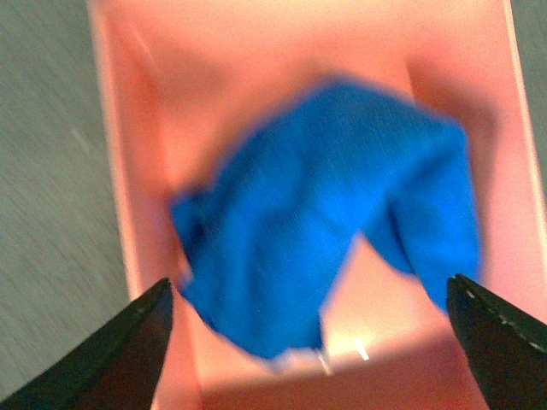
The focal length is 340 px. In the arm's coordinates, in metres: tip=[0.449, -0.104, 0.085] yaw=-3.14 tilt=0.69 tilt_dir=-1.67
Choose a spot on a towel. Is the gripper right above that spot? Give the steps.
Towel: pixel (325, 240)
Where the gripper would land: (268, 273)
Offset right in the picture ≈ 0.034 m
Offset up in the picture ≈ 0.021 m
Picture right, in the arm's axes = (cos(yaw), sin(yaw)) = (cos(-3.14), sin(-3.14)) = (-1.000, -0.002)
Picture up, in the arm's axes = (-sin(yaw), cos(yaw)) = (0.002, -1.000)
Move = offset right * picture right + offset up * picture up = 0.034 * (-1.000, -0.002) + 0.021 * (0.002, -1.000) = (-0.034, -0.021) m
New position = tip + move = (0.449, -0.104) + (-0.034, -0.021) = (0.415, -0.125) m
Length of the move = sqrt((-0.034)^2 + (-0.021)^2) = 0.040 m
Lined up (within 0.02 m)? 0.040 >= 0.02, so no
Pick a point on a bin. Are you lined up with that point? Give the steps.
Bin: pixel (129, 196)
Where the gripper would land: (268, 273)
Offset right in the picture ≈ -0.082 m
Offset up in the picture ≈ 0.041 m
Picture right, in the arm's axes = (cos(yaw), sin(yaw)) = (cos(-3.14), sin(-3.14)) = (-1.000, -0.002)
Picture up, in the arm's axes = (-sin(yaw), cos(yaw)) = (0.002, -1.000)
Move = offset right * picture right + offset up * picture up = -0.082 * (-1.000, -0.002) + 0.041 * (0.002, -1.000) = (0.082, -0.041) m
New position = tip + move = (0.449, -0.104) + (0.082, -0.041) = (0.531, -0.145) m
Length of the move = sqrt(0.082^2 + (-0.041)^2) = 0.092 m
Lined up (within 0.02 m)? 0.092 >= 0.02, so no
